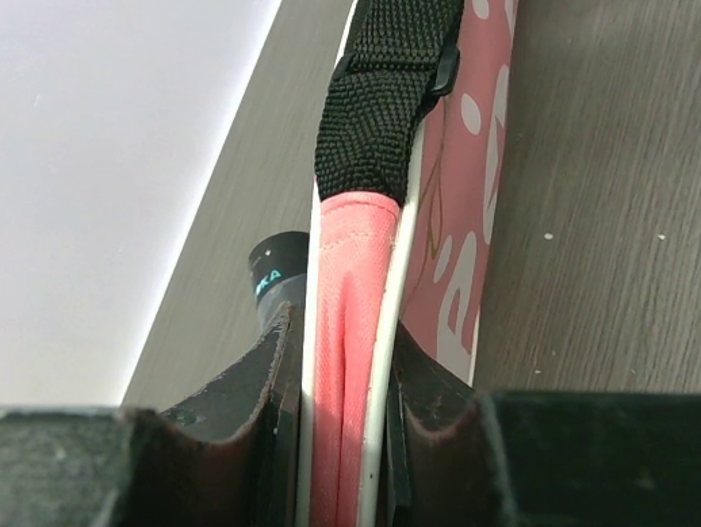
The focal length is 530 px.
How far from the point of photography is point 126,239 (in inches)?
26.83

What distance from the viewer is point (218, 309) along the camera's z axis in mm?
572

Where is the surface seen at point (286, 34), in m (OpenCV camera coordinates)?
(-0.085, -0.301, 0.692)

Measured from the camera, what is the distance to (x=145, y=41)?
0.668 m

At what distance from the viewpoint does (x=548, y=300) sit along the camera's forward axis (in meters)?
0.300

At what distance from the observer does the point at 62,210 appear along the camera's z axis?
2.081 ft

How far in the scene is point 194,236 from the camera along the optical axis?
679mm

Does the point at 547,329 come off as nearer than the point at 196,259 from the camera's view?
Yes

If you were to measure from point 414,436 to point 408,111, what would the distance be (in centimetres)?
5.9

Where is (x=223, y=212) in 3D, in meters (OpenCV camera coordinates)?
(-0.153, -0.062, 0.642)

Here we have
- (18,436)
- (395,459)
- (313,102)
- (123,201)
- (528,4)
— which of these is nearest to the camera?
(18,436)

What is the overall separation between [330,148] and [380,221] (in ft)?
0.059

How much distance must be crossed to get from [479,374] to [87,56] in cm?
59.4

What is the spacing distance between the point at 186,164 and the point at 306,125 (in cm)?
23.2

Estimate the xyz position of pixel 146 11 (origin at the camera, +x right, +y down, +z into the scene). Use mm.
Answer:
(-259, -320, 665)

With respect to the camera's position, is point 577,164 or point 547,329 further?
point 577,164

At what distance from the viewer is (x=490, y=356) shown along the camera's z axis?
315 mm

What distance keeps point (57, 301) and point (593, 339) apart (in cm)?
60.5

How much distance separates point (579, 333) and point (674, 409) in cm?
26.7

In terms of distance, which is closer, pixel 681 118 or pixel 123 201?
pixel 681 118

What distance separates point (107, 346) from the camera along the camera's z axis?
683 mm

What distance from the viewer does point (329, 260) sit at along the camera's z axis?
9.7 cm

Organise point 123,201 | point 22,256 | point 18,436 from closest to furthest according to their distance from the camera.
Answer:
point 18,436
point 22,256
point 123,201
